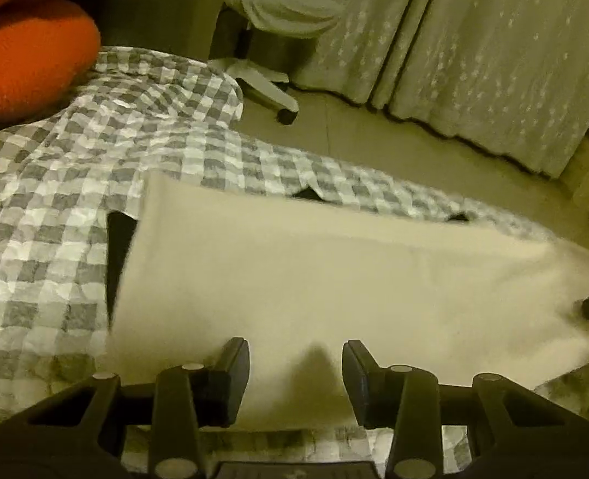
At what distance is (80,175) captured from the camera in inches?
10.46

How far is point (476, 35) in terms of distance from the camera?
158.0cm

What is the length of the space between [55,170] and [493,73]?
6.441ft

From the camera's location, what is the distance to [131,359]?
14.5 centimetres

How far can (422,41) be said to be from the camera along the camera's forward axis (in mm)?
1616

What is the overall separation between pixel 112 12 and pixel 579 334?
2.102ft

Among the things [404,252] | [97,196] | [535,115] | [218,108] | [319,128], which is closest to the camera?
[97,196]

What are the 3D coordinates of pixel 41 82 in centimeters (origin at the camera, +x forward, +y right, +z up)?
(31.0, -23.8, 15.1)

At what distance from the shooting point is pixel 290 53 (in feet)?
5.65

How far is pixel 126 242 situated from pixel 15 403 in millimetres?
112

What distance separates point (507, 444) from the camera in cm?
6.1

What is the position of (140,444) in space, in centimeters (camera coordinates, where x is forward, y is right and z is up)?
(14.9, -6.6, -8.7)

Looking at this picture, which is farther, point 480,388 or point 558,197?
point 558,197

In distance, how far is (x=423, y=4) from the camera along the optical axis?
59.59 inches

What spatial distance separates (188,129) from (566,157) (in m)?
2.29

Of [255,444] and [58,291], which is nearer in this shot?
[255,444]

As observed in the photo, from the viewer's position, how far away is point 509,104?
1.77 m

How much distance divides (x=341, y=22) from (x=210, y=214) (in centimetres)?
171.3

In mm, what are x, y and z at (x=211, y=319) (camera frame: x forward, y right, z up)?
(174, -37, -35)

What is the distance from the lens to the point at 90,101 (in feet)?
1.19

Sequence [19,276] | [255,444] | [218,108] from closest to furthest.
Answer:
1. [255,444]
2. [19,276]
3. [218,108]

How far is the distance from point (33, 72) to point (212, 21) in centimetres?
36.5

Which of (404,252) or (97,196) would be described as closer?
(97,196)
